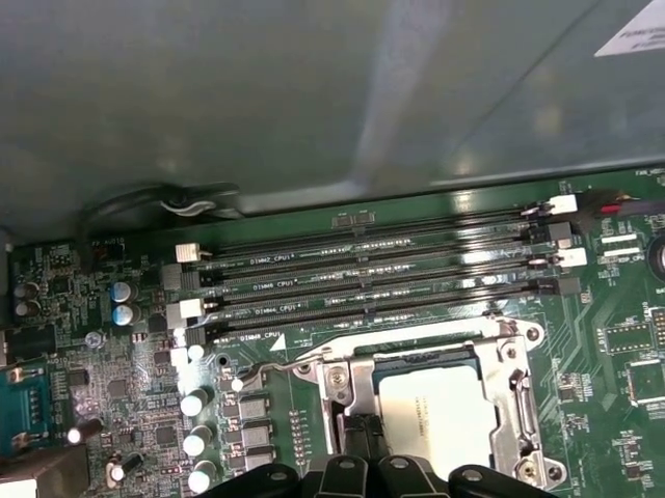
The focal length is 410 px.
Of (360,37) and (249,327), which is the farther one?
(249,327)

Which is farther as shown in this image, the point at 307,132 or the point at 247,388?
the point at 247,388

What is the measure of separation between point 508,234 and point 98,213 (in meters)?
0.149

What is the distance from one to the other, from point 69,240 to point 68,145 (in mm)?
94

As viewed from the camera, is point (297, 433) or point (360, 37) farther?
point (297, 433)

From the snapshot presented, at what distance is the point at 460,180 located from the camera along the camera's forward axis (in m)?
0.165

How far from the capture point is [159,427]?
16.1 centimetres

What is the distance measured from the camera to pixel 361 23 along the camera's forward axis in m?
0.061

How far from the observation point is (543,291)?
162 millimetres

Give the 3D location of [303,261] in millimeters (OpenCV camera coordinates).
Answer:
(-12, 3, 167)

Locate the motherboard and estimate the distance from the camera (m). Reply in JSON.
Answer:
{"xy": [614, 342], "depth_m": 0.168}

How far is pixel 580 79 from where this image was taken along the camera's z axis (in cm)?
8.3

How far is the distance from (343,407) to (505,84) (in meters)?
0.125

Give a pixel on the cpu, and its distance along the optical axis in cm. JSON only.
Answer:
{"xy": [434, 415], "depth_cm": 15.6}

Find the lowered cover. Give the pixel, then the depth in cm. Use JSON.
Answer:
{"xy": [515, 415], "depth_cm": 15.9}

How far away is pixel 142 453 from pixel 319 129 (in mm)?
145

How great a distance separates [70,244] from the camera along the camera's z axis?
0.167m

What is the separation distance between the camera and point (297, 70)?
0.072 metres

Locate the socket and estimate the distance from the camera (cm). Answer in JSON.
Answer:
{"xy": [535, 336], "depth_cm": 16.8}

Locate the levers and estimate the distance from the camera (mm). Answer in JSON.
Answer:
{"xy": [416, 333], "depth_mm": 165}

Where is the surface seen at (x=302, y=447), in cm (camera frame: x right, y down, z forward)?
(-1.2, 7.7, 16.2)

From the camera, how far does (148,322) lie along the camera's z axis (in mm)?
164
